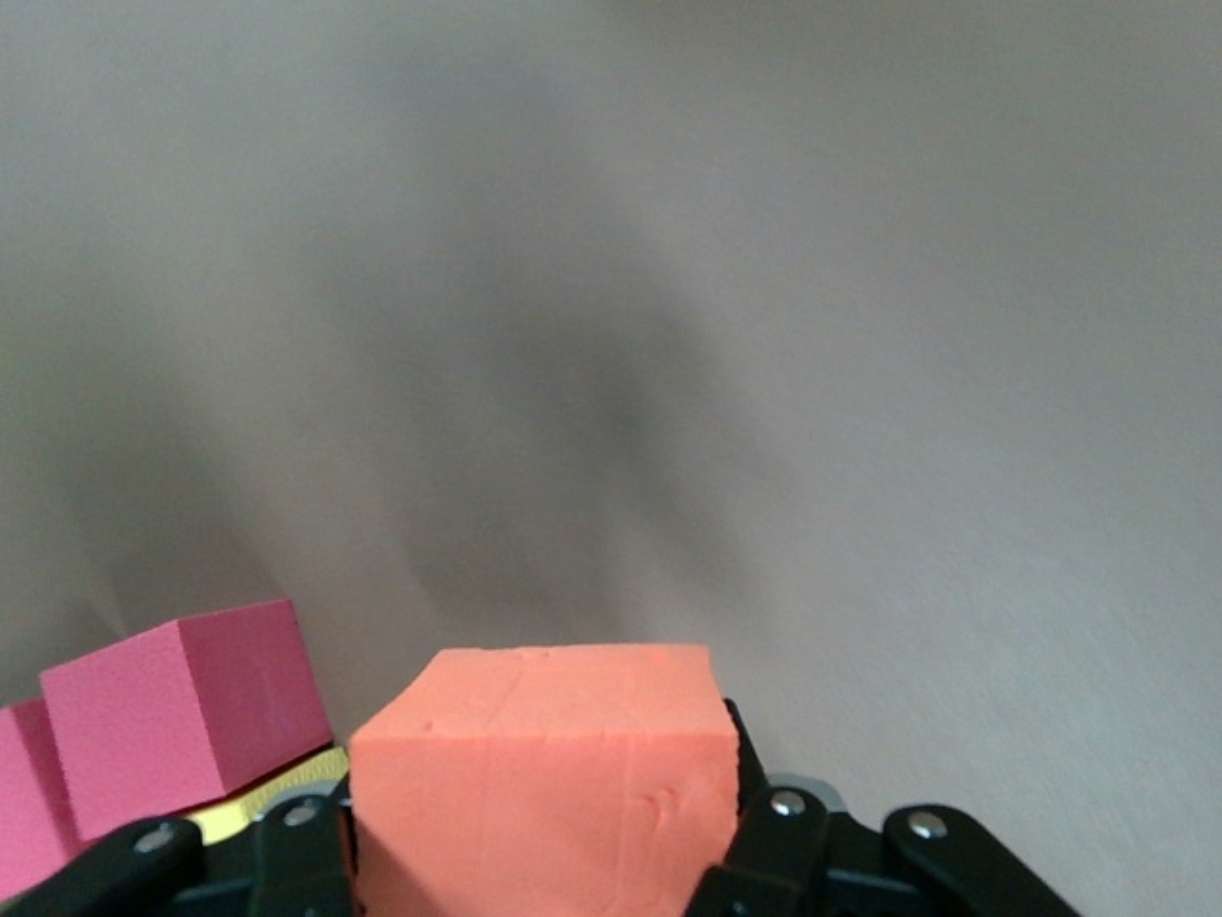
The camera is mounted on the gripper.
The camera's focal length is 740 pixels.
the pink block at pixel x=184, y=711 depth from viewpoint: 0.24m.
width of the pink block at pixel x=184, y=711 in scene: 0.06m.
